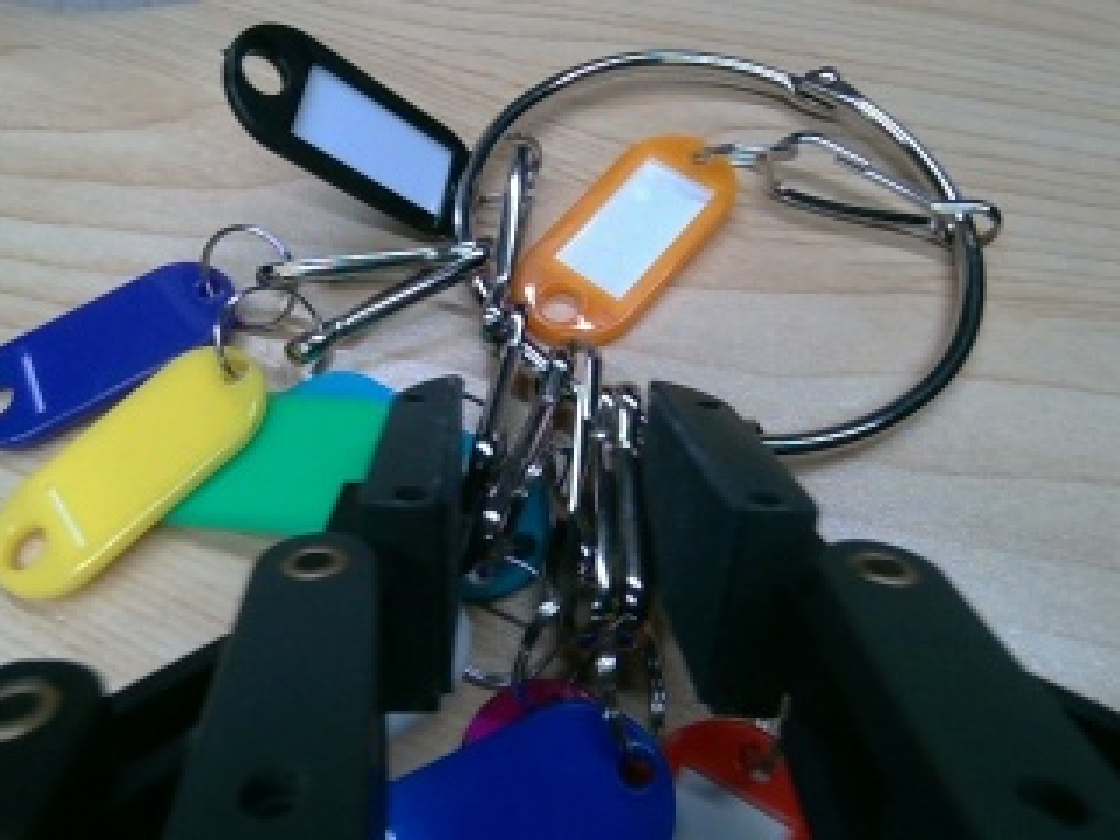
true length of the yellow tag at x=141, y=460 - 4.7 centimetres
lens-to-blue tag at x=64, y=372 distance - 12.3 centimetres
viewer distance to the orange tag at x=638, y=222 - 13.2 centimetres
